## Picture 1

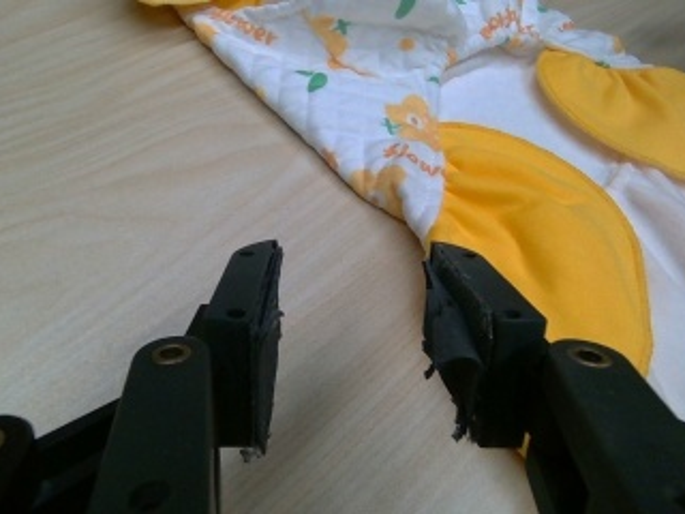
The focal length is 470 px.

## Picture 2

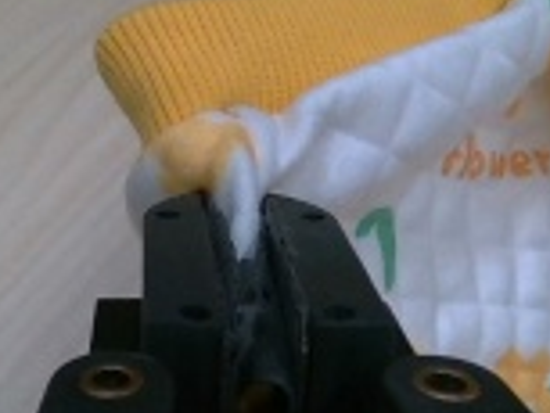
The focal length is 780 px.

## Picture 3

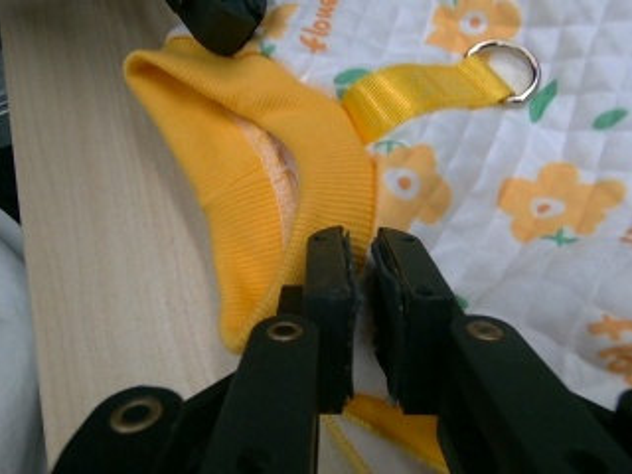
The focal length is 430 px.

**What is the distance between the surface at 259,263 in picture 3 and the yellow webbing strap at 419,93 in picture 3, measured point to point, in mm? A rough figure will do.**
58

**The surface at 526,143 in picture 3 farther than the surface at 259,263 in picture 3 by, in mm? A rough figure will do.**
23

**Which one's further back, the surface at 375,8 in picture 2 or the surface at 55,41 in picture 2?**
surface at 55,41 in picture 2

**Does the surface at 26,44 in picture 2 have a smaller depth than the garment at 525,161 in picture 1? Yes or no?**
no

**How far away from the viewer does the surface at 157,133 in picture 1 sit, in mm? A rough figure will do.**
167

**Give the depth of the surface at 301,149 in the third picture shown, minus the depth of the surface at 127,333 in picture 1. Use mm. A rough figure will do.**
-26

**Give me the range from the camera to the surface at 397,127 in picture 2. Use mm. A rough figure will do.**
111

